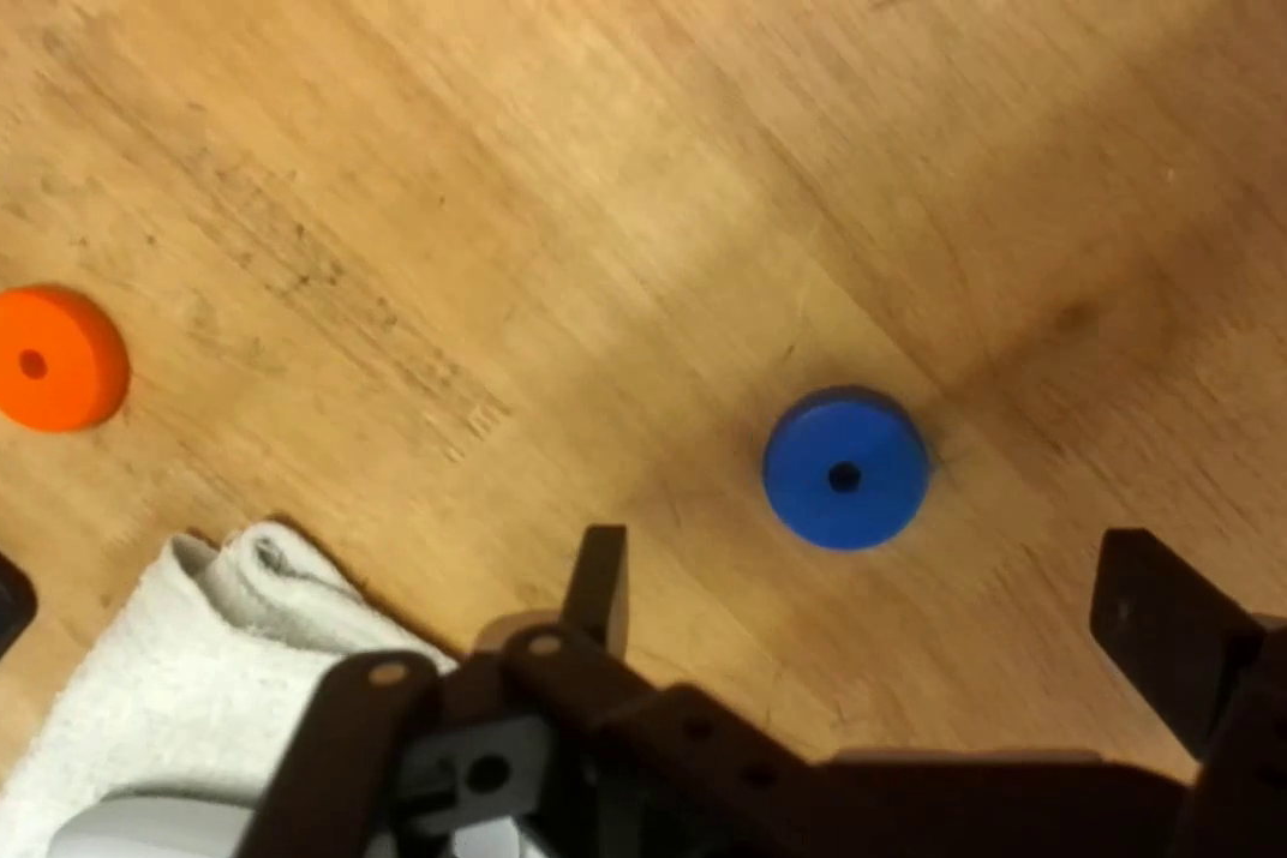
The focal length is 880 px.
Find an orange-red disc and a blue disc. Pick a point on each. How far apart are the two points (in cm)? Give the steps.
Orange-red disc: at (47, 346), depth ≈ 21.9 cm
Blue disc: at (846, 457), depth ≈ 20.0 cm
Difference in the image plane ≈ 19.7 cm
Depth difference = 21.9 - 20.0 = 1.9 cm
Total distance = sqrt(difference in the image plane^2 + depth difference^2) = sqrt(19.7^2 + 1.9^2) = 19.8 cm
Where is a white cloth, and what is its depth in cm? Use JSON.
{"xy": [174, 715], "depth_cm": 24.0}
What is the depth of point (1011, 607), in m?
0.22
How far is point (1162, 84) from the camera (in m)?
0.18
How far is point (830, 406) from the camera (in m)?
0.20
